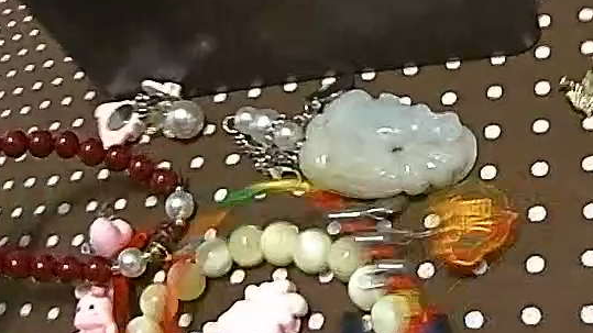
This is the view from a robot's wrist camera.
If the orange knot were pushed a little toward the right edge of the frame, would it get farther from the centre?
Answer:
Yes.
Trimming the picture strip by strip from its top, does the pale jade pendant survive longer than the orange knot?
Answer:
No.
